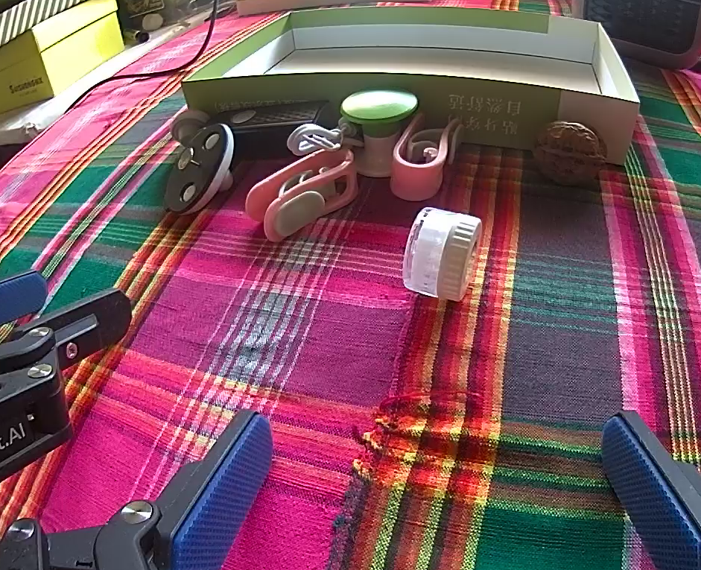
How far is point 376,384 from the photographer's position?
0.128 meters

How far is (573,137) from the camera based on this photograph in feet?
0.531

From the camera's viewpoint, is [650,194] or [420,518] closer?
[420,518]

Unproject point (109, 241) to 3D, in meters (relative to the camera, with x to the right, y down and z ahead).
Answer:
(-0.117, -0.021, 0.200)

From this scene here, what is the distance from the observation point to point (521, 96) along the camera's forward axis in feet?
0.585

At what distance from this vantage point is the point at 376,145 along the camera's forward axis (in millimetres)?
191

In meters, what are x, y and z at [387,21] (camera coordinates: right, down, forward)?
(0.020, -0.196, 0.303)

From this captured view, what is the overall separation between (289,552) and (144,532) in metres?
0.044

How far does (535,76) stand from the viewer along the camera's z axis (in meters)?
0.257

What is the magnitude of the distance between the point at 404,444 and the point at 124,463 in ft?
0.280

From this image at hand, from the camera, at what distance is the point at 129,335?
156 mm

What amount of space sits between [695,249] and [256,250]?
6.88 inches

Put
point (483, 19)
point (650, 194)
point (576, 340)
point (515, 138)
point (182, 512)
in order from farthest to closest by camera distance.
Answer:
point (483, 19), point (515, 138), point (650, 194), point (576, 340), point (182, 512)

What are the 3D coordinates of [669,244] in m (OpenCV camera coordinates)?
(0.123, -0.017, 0.147)

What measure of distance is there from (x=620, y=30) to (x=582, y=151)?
21.4cm

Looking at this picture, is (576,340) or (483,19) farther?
(483,19)

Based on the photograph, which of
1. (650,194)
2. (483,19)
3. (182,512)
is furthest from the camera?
(483,19)

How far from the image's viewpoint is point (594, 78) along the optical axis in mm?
252

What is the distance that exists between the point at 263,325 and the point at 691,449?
0.137 metres

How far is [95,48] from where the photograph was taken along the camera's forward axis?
474mm

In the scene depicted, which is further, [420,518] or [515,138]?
[515,138]

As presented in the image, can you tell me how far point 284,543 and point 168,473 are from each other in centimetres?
4.1

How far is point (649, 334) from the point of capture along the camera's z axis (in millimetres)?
123
